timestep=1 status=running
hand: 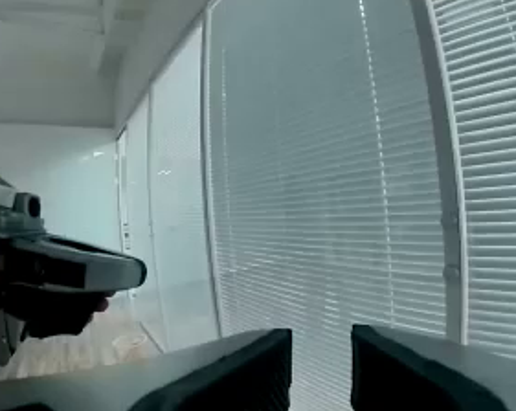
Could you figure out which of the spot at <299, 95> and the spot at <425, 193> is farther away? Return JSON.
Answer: {"value": "spot at <299, 95>"}
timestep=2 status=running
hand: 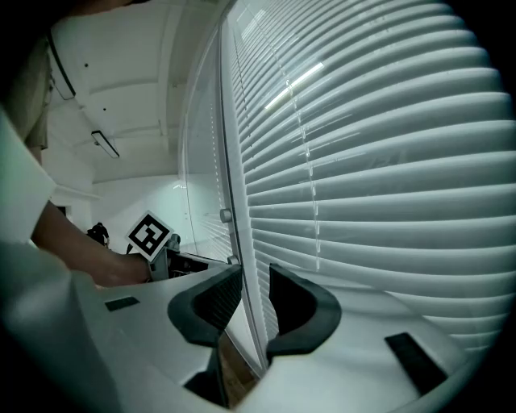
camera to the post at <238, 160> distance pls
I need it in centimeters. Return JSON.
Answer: {"value_cm": 26.2}
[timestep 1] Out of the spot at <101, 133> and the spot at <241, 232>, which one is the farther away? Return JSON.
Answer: {"value": "spot at <101, 133>"}
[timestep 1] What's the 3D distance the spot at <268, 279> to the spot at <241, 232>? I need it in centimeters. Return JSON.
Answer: {"value_cm": 23.9}
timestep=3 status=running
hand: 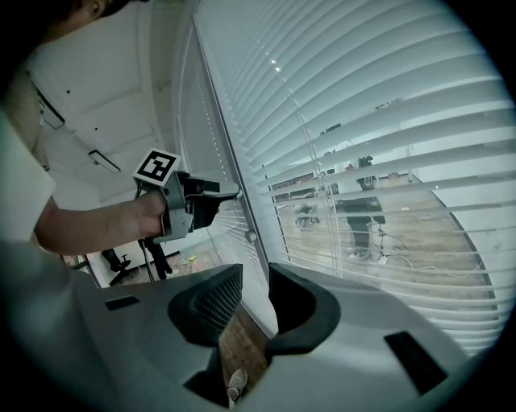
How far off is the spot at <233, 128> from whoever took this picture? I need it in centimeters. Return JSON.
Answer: {"value_cm": 26.3}
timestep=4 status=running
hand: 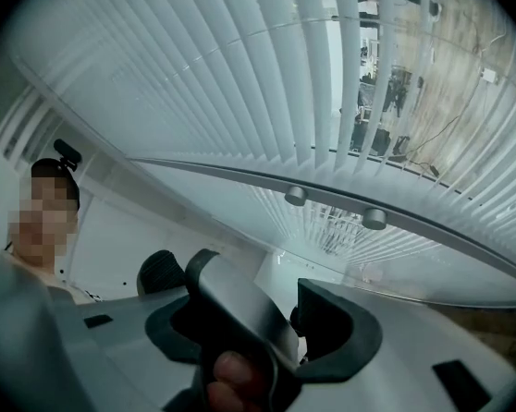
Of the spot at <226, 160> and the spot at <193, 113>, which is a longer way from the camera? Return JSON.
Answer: {"value": "spot at <226, 160>"}
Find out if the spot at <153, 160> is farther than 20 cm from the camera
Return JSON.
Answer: {"value": true}
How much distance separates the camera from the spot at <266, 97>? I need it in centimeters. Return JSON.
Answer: {"value_cm": 13.0}
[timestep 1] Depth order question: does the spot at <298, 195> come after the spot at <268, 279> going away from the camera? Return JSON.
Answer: {"value": false}
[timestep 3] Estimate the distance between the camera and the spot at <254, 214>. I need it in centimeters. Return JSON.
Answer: {"value_cm": 28.4}
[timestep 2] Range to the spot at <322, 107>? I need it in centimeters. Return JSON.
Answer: {"value_cm": 10.7}
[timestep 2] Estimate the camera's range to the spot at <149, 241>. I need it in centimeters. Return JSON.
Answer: {"value_cm": 15.6}
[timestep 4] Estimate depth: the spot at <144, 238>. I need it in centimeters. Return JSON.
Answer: {"value_cm": 189.1}
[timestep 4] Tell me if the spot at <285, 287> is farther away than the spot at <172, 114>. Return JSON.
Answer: {"value": true}
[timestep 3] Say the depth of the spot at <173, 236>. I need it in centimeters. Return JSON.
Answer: {"value_cm": 18.2}
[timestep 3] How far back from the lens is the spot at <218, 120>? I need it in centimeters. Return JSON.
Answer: {"value_cm": 26.8}
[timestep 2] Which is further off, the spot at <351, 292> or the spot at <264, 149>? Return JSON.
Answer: {"value": "spot at <264, 149>"}
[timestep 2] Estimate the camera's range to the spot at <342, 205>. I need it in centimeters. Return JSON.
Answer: {"value_cm": 11.4}
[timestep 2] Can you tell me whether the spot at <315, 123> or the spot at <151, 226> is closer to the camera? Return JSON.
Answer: {"value": "spot at <315, 123>"}
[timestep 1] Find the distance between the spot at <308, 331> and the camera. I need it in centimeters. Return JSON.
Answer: {"value_cm": 86.1}
